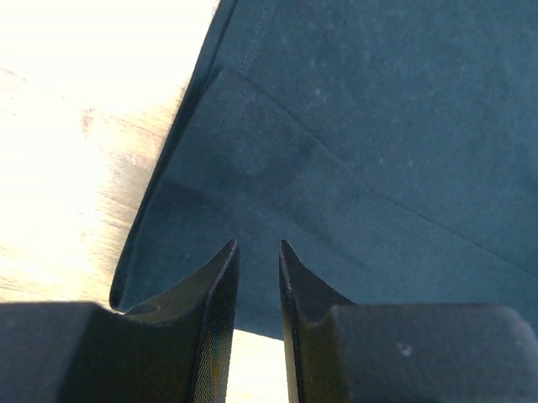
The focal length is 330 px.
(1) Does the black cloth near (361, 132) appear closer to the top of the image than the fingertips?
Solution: yes
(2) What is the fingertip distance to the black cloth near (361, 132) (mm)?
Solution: 96
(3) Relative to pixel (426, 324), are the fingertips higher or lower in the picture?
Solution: higher
